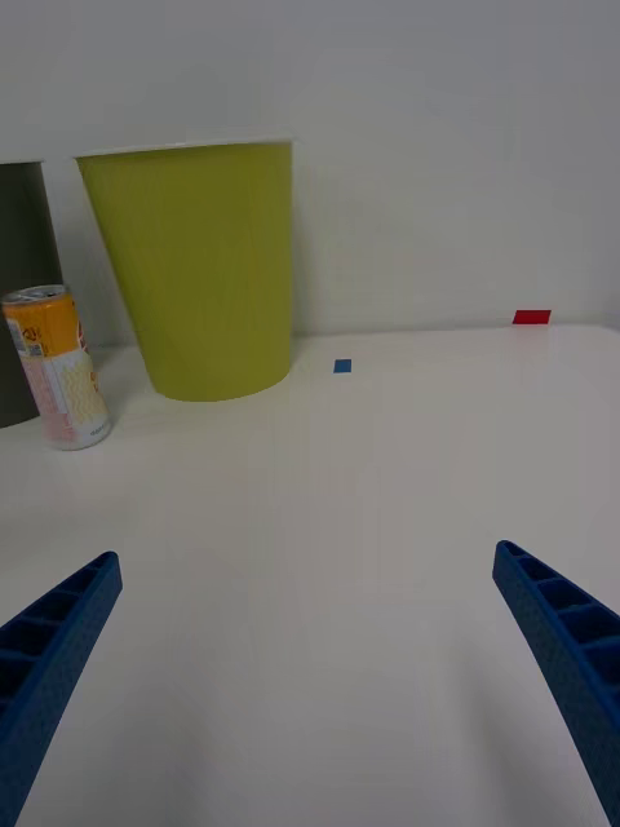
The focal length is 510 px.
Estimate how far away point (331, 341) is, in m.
0.64
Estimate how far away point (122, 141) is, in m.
0.56
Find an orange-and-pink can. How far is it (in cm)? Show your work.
Pixel: (56, 366)
Edge pixels: (32, 288), (85, 448)
Apparent size = sqrt((85 - 32)^2 + (448 - 288)^2) = 169 px
Actual size ≈ 14.0 cm
Distance = focal length * actual size / apparent size = 510 * 14.0 / 169 = 42.2 cm
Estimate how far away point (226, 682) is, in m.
0.24
